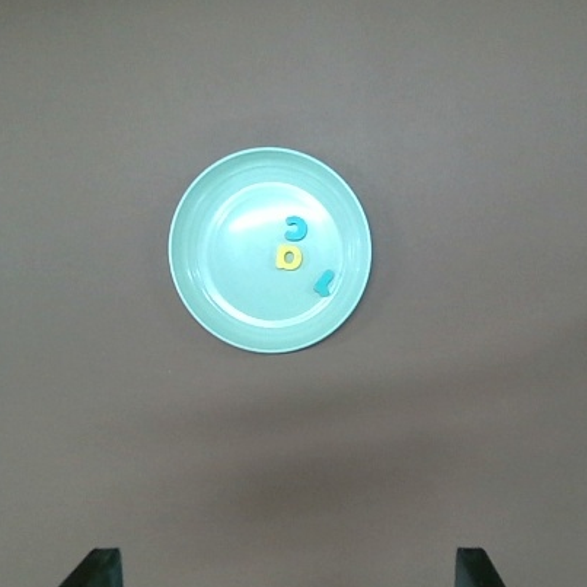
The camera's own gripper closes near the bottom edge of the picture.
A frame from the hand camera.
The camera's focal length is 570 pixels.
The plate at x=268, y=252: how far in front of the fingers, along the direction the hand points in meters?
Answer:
The plate at x=268, y=252 is 0.414 m ahead.
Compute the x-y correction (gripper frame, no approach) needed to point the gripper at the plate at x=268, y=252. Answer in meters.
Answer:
Move the gripper 0.048 m to the left and 0.121 m up.
